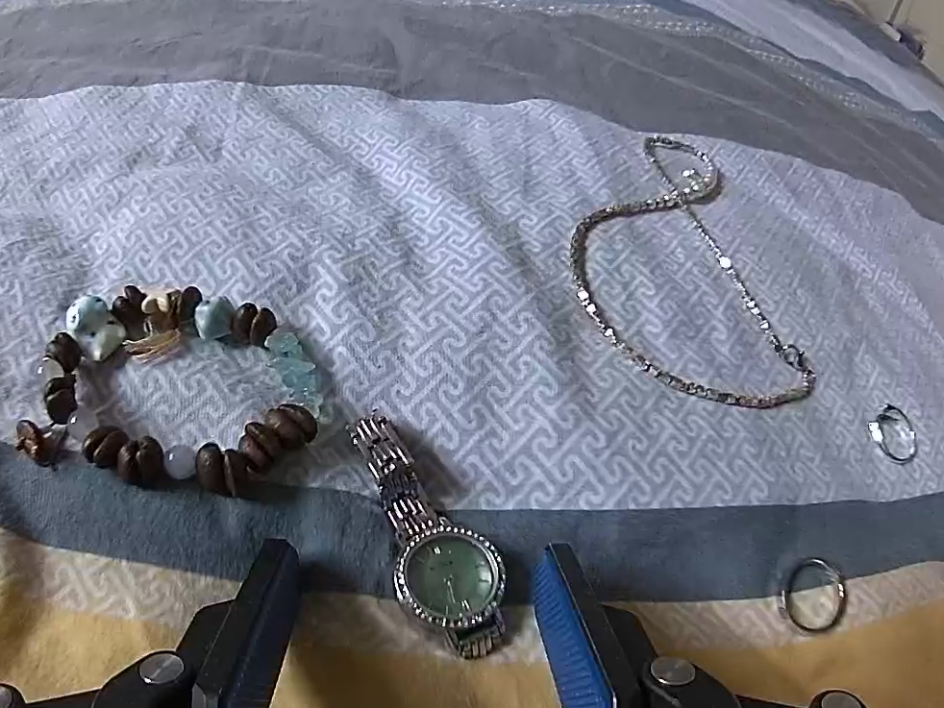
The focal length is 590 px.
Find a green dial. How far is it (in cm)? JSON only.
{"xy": [453, 579], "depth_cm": 11.9}
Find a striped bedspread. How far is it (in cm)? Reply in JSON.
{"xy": [335, 76], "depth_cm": 23.5}
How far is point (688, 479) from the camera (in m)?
0.14
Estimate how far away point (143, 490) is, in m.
0.12
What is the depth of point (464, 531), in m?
0.12
